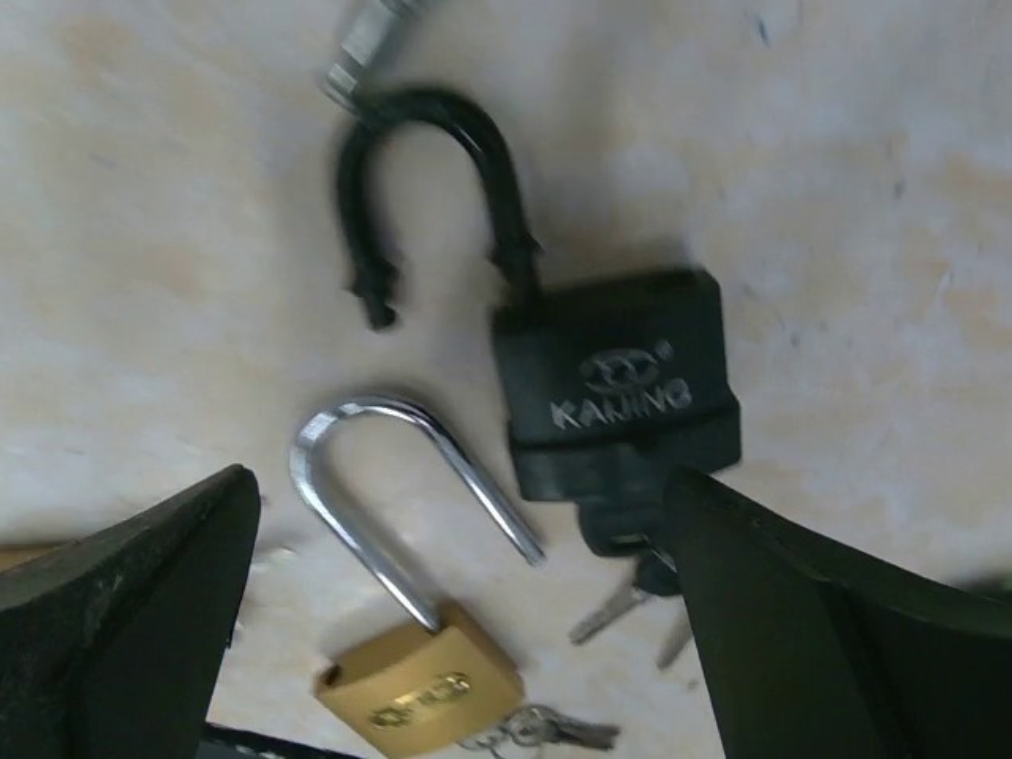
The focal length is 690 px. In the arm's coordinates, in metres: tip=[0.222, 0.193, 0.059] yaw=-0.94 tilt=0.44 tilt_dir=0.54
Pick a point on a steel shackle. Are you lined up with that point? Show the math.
Steel shackle: pixel (402, 410)
Where the gripper would land: (462, 396)
Error right in the picture ≈ -0.015 m
Error up in the picture ≈ -0.002 m
Picture right, in the arm's axes = (cos(yaw), sin(yaw)) = (cos(-0.94), sin(-0.94)) = (0.590, -0.808)
Picture up, in the arm's axes = (-sin(yaw), cos(yaw)) = (0.808, 0.590)
Move = error right × picture right + error up × picture up = -0.015 × (0.590, -0.808) + (-0.002) × (0.808, 0.590) = (-0.010, 0.011) m
Target = tip + move = (0.222, 0.193) + (-0.010, 0.011) = (0.212, 0.204) m
Distance to move = √((-0.010)² + 0.011²) = 0.015 m
Lined up (within 0.02 m)? 0.015 < 0.02, so yes
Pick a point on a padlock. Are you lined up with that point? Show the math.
Padlock: pixel (421, 687)
Where the gripper would land: (462, 396)
Error right in the picture ≈ -0.014 m
Error up in the picture ≈ -0.101 m
Picture right, in the arm's axes = (cos(yaw), sin(yaw)) = (cos(-0.94), sin(-0.94)) = (0.590, -0.808)
Picture up, in the arm's axes = (-sin(yaw), cos(yaw)) = (0.808, 0.590)
Move = error right × picture right + error up × picture up = -0.014 × (0.590, -0.808) + (-0.101) × (0.808, 0.590) = (-0.090, -0.048) m
Target = tip + move = (0.222, 0.193) + (-0.090, -0.048) = (0.132, 0.145) m
Distance to move = √((-0.090)² + (-0.048)²) = 0.102 m
Lined up (within 0.02 m)? 0.102 ≥ 0.02, so no
